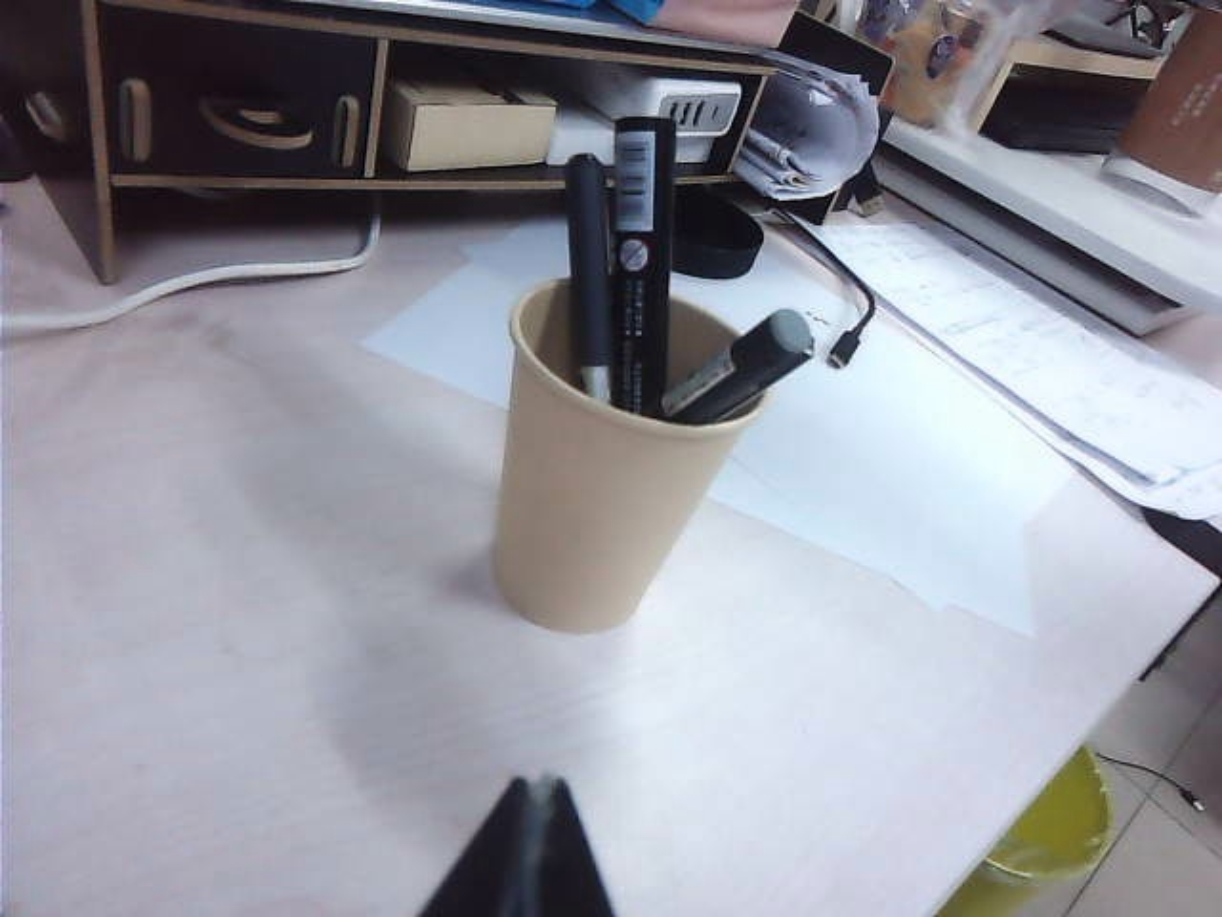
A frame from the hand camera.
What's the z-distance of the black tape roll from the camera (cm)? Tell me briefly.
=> That's 53.6 cm.
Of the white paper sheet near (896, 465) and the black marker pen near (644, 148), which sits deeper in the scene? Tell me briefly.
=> The white paper sheet is farther.
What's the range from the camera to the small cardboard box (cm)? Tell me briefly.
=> The depth is 40.2 cm.
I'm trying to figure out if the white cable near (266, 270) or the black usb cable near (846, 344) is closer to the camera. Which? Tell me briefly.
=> The closer one is the white cable.
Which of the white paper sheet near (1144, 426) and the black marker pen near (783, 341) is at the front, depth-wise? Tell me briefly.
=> That's the black marker pen.
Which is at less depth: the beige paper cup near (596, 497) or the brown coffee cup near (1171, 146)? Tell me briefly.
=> The beige paper cup is nearer the lens.
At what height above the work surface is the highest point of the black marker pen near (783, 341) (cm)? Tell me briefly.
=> Its top is 12.3 cm up.
